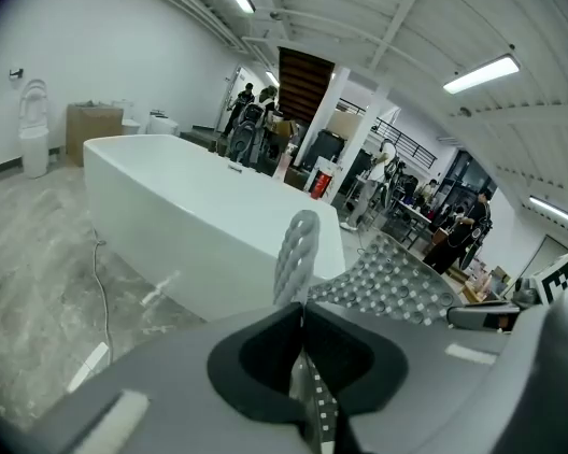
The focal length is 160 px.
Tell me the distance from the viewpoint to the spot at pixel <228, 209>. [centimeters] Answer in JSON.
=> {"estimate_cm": 55}
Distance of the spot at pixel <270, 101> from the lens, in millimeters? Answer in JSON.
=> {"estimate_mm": 2094}
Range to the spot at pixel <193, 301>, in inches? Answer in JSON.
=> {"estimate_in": 26}
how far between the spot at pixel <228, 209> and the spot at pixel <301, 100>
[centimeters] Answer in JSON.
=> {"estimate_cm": 476}
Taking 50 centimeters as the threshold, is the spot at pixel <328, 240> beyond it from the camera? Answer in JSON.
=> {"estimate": true}
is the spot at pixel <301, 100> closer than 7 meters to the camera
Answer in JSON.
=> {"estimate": true}
